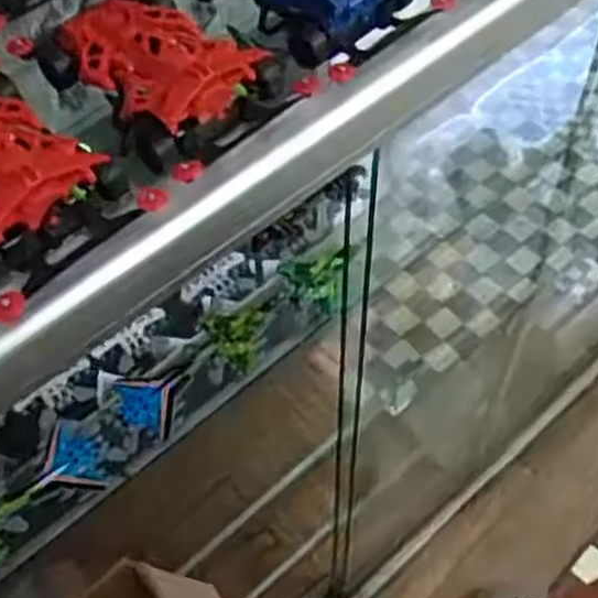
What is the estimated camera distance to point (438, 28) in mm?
436

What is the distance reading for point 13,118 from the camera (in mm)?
379

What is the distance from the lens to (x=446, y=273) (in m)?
1.691

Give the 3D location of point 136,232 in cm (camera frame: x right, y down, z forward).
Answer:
(-7.2, -2.9, 36.8)

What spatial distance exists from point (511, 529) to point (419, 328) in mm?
409

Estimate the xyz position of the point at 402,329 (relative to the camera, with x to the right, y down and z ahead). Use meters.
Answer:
(0.201, 0.060, 1.631)

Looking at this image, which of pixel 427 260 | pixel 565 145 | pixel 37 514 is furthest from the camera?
pixel 565 145

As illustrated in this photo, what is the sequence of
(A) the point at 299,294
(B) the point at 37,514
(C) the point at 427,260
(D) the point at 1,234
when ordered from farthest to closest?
(C) the point at 427,260, (A) the point at 299,294, (B) the point at 37,514, (D) the point at 1,234

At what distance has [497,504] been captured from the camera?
144.5 cm

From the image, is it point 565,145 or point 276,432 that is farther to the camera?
point 565,145

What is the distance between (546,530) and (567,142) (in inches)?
34.58

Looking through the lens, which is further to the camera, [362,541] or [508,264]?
[508,264]

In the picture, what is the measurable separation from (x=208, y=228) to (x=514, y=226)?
146.1 centimetres

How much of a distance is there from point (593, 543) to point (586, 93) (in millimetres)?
1047

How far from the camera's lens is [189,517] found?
4.338 ft

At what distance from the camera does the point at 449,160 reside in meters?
1.798

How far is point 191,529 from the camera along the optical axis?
1.318 metres

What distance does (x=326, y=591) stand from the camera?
49.42 inches

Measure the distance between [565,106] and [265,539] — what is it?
4.085 feet

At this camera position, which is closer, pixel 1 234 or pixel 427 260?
pixel 1 234

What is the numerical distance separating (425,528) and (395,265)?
0.547 meters

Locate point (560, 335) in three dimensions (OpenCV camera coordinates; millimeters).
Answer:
(490, 68, 1585)

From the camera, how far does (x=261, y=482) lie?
4.434 feet
